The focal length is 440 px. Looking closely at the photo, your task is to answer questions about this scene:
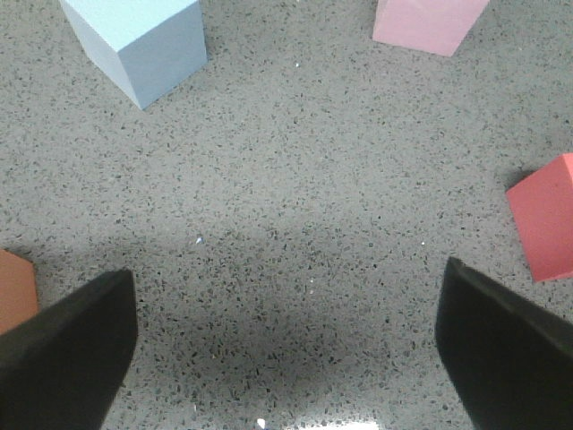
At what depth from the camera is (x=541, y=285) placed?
0.280m

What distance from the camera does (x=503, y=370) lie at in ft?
0.260

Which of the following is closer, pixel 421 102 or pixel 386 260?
pixel 386 260

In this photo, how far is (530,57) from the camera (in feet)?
1.134

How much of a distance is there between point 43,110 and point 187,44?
10.6 centimetres

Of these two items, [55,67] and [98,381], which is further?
[55,67]

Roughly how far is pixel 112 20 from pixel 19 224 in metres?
0.133

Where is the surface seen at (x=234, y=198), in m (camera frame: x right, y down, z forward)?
(-0.034, 0.002, 0.283)

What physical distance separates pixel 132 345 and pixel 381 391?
0.191 meters

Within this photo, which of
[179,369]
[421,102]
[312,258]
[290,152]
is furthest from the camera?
[421,102]

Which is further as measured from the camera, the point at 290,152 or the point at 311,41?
the point at 311,41

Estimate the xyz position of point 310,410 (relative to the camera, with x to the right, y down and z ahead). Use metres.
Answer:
(0.013, 0.118, 0.243)

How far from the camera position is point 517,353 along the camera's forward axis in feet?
0.248

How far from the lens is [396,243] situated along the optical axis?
0.282 metres

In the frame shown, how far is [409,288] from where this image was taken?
0.272 m

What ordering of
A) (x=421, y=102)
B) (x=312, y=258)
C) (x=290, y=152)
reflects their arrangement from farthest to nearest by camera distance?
(x=421, y=102) > (x=290, y=152) > (x=312, y=258)

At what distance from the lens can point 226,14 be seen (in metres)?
0.336

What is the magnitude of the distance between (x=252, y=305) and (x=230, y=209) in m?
0.062

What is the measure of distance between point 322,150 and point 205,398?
0.169 m

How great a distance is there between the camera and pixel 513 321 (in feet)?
0.252

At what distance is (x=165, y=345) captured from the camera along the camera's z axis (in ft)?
0.815

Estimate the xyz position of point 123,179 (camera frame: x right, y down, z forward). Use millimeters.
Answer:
(-105, -10, 282)

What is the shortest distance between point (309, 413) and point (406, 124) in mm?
198
